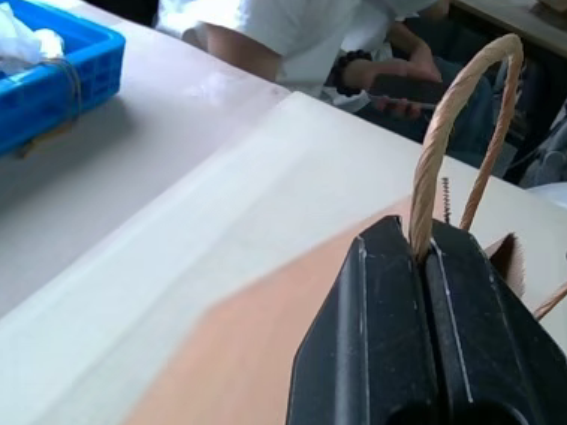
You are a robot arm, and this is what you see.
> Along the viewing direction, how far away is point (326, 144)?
about 0.608m
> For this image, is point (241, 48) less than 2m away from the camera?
yep
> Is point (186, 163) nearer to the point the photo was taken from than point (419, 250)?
nope
